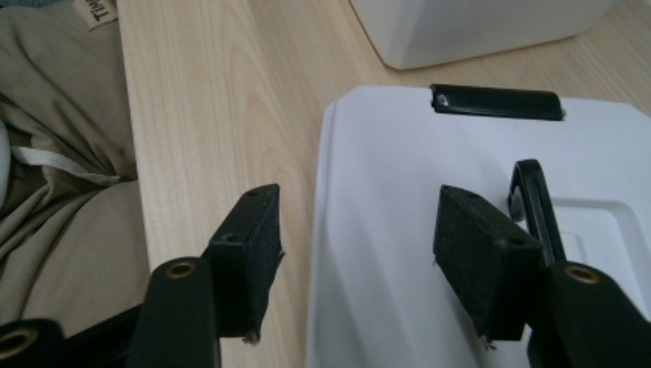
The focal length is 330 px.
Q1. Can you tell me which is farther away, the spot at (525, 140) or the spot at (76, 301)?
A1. spot at (76, 301)

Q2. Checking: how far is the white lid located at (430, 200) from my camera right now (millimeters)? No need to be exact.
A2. 149

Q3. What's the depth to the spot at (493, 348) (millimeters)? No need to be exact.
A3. 104

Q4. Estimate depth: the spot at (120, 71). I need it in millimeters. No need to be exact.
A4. 310

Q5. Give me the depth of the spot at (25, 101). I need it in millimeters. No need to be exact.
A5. 283

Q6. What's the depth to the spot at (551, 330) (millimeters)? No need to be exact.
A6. 61

